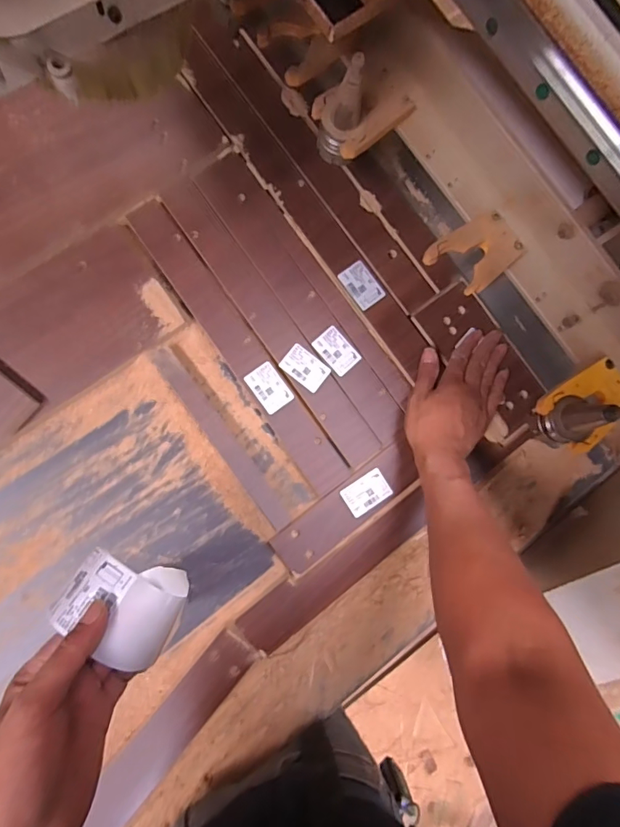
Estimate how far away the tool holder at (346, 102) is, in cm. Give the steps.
Edges: (396, 91), (328, 162)
Actual span ≈ 10.3 cm
Span in pixels = √((396 − 328)² + (162 − 91)²) = 98 px
Focal length ≈ 460 px
Distance = focal length × actual span / span in pixels = 460 × 10.3 / 98 = 48.3 cm
